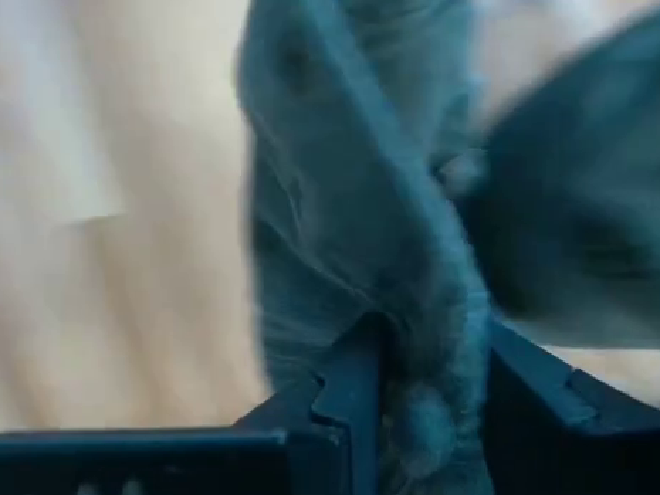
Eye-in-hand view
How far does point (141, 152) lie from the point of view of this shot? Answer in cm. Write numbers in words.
thirty centimetres

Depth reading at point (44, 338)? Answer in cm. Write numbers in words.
thirty-four centimetres

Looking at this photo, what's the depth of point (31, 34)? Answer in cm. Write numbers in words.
thirty centimetres

